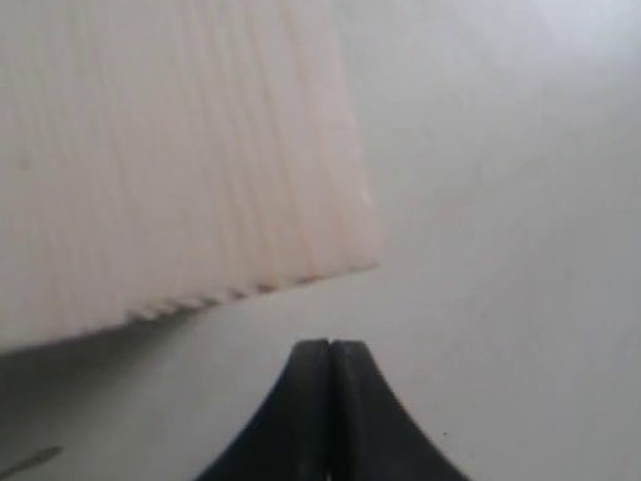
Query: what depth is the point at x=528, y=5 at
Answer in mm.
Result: 210 millimeters
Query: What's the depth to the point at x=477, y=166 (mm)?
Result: 193 millimeters
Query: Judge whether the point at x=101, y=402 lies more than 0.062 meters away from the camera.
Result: Yes
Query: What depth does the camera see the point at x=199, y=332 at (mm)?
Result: 153 millimeters
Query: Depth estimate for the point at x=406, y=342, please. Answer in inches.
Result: 6.9 inches
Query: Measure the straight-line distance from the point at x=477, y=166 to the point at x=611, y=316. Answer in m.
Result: 0.068 meters
